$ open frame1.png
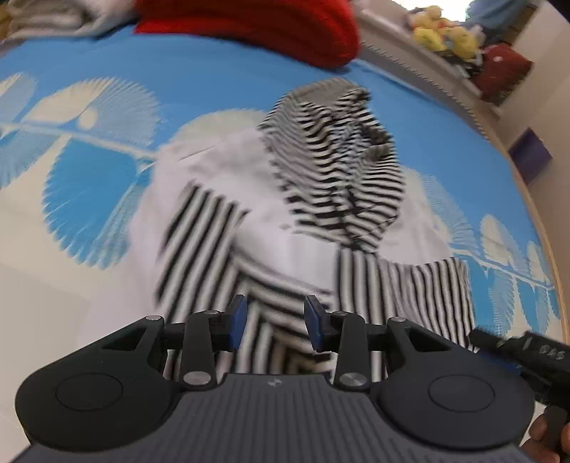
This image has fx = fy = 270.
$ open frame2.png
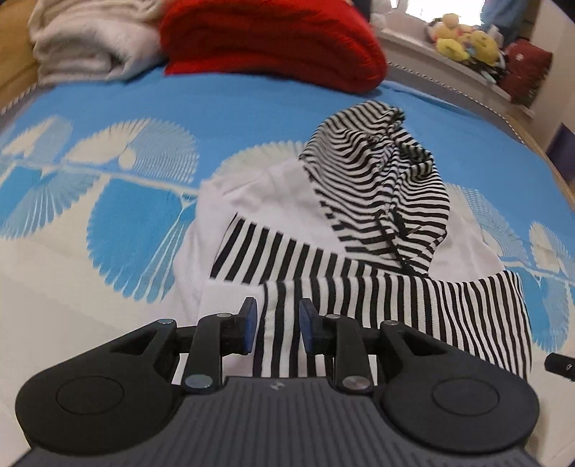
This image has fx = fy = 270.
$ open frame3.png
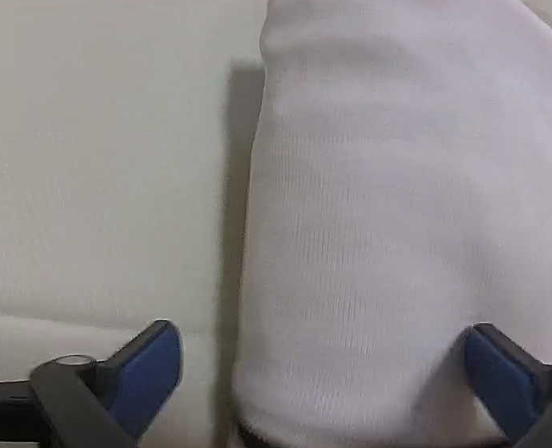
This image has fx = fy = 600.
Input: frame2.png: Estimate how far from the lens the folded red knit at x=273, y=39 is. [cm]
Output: about 49 centimeters
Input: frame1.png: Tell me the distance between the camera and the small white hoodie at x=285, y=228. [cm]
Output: about 29 centimeters
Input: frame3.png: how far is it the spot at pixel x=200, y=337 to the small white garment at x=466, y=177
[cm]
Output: about 11 centimeters
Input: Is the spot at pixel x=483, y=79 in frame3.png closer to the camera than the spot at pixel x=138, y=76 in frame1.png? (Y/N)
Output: Y
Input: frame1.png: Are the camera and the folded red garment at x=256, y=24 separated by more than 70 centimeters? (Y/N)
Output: N
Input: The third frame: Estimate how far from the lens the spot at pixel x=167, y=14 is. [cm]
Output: about 23 centimeters
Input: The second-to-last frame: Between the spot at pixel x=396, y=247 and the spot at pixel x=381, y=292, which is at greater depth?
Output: the spot at pixel x=396, y=247
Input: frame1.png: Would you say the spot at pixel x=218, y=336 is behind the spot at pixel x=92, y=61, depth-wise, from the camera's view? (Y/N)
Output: N
